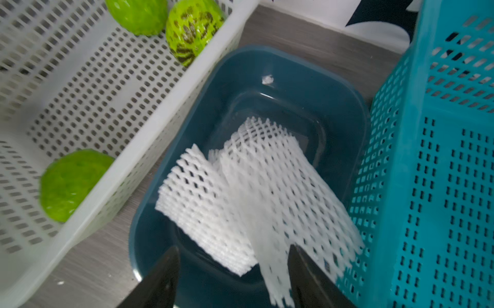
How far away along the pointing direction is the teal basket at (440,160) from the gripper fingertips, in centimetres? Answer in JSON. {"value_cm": 12.2}
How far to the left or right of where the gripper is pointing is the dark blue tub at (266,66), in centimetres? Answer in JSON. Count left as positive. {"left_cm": -3.0}
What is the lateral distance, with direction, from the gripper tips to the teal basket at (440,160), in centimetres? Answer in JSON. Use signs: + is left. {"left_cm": -24.2}
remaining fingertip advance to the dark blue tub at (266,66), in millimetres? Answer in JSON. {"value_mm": 150}
